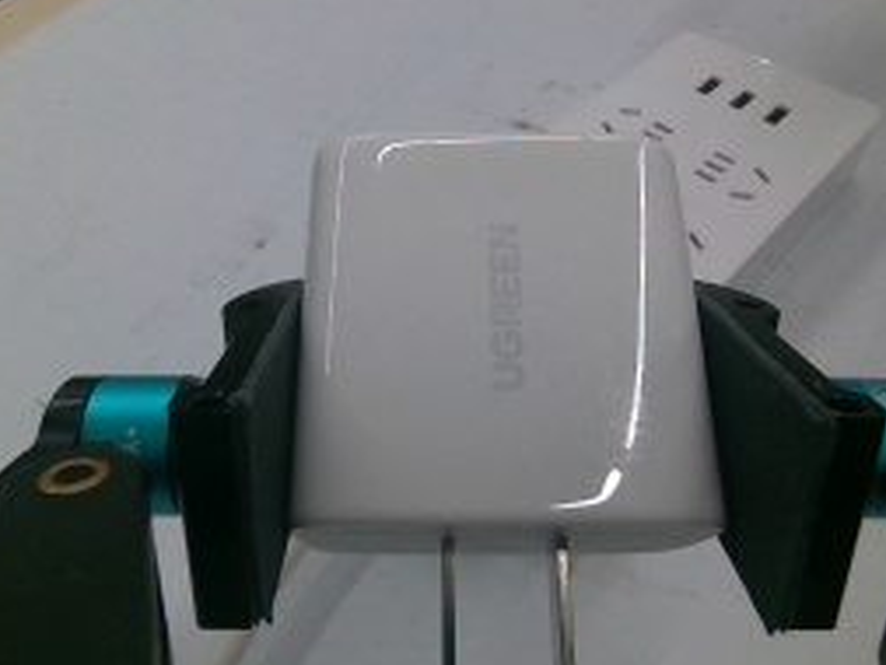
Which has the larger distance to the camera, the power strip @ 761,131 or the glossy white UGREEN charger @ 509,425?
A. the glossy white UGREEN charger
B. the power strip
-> B.
